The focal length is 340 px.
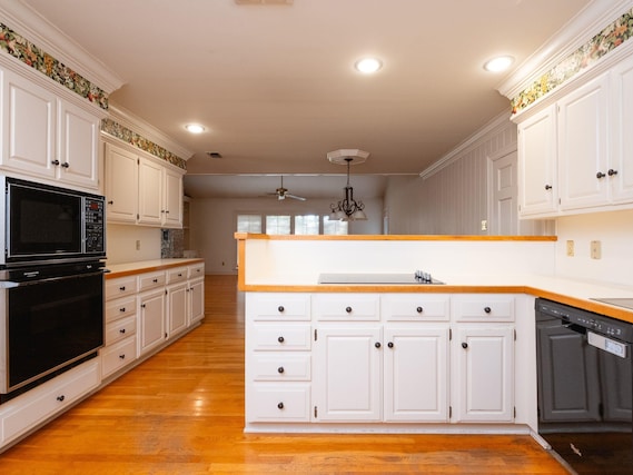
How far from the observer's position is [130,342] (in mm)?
2888

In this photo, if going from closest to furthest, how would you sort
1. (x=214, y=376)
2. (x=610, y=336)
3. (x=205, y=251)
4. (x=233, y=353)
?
(x=610, y=336) → (x=214, y=376) → (x=233, y=353) → (x=205, y=251)

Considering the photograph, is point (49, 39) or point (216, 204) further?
point (216, 204)

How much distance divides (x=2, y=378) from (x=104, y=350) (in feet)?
2.72

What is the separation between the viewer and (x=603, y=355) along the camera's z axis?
51.9 inches

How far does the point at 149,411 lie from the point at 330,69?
2595 millimetres

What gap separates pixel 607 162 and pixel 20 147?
2.99m

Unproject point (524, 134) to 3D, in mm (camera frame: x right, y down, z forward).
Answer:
(1468, -728, 2362)

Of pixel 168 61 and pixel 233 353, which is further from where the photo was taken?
pixel 233 353

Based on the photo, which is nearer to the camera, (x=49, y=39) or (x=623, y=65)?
(x=623, y=65)

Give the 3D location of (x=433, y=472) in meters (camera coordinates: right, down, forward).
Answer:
(0.56, 1.12, 1.62)

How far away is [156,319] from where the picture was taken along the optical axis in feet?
10.8

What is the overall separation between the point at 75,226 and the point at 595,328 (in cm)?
278

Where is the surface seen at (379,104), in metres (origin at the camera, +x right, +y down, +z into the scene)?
(0.56, -1.18, 3.02)

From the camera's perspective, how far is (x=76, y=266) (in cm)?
219

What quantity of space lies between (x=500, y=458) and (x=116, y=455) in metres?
1.97

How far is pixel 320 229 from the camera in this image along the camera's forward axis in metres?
10.9

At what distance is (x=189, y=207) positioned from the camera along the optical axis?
10.8 m

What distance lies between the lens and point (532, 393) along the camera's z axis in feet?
5.98

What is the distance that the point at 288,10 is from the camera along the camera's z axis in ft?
5.85

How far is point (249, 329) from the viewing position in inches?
74.8

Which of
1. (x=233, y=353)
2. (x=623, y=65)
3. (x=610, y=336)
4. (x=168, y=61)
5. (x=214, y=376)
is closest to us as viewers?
(x=610, y=336)

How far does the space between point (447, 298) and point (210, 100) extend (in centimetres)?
247
